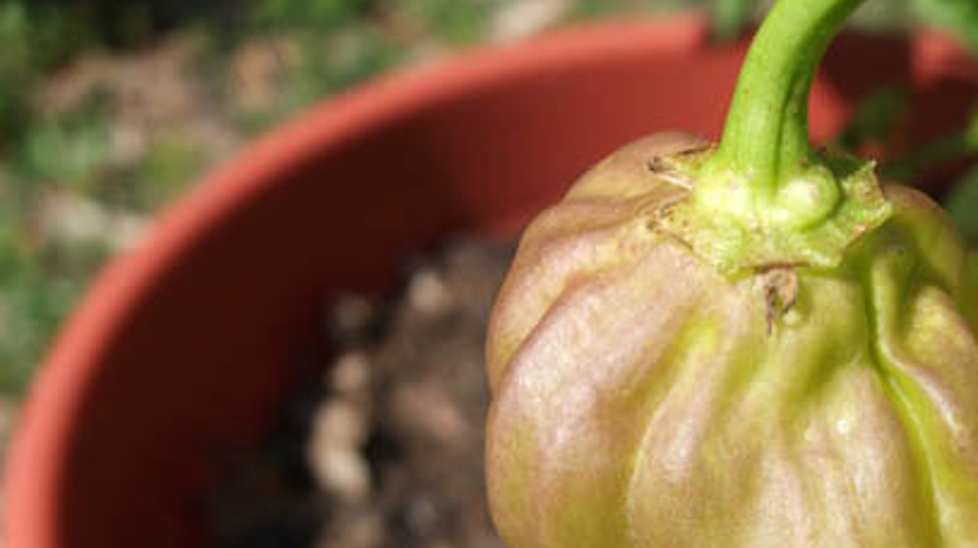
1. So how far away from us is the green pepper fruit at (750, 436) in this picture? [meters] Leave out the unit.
0.222
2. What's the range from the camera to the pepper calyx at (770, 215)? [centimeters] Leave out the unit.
22.3
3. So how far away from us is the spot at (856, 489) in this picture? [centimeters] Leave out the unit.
22.0
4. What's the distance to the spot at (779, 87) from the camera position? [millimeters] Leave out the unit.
219
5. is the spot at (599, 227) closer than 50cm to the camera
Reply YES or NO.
YES.
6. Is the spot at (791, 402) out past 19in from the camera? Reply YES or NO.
NO.
